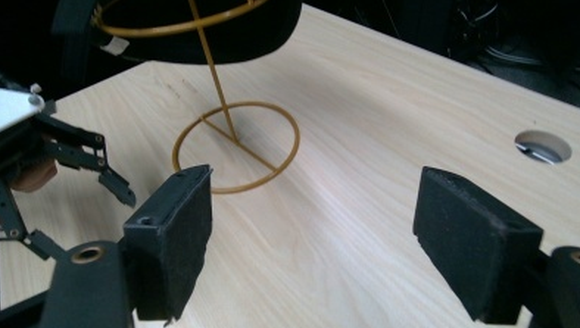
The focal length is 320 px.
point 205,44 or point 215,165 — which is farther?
point 215,165

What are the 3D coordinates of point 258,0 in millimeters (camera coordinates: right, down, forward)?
(-23, -119, 231)

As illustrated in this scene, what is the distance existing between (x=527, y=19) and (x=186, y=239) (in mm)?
1969

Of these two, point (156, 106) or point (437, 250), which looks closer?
point (437, 250)

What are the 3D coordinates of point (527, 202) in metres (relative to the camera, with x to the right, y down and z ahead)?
(0.221, 0.036, 0.301)

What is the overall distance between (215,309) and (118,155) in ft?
0.84

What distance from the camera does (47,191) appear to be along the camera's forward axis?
38.3cm

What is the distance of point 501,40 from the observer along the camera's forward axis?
1558mm

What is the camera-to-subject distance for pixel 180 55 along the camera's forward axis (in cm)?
35.1

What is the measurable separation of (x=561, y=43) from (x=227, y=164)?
1602 mm

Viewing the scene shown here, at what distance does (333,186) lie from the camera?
33.9 cm

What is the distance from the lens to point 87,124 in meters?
0.47

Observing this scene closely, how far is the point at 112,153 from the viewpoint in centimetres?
41.8

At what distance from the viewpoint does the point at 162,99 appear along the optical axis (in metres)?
0.49

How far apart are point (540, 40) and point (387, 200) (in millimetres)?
1691

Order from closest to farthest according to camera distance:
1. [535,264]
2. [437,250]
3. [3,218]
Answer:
[535,264] < [437,250] < [3,218]

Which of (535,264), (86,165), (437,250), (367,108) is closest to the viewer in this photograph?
(535,264)

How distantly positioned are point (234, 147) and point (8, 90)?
0.22 m

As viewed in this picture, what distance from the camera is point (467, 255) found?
0.08 meters

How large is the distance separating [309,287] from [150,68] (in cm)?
47.7

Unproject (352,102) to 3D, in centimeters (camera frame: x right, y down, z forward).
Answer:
(8.3, -8.3, 42.9)

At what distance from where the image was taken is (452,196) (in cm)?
8.2

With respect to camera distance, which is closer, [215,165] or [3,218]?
[3,218]
